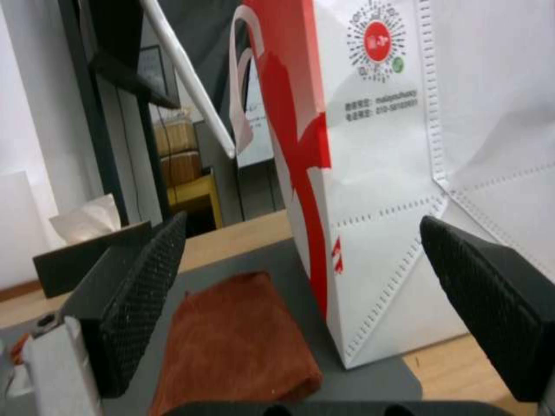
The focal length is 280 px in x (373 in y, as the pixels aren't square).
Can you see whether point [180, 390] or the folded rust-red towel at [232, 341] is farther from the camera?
the folded rust-red towel at [232, 341]
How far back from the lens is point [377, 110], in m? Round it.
0.21 m
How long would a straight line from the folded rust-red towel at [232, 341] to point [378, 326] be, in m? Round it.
0.14 m
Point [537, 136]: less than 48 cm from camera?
yes
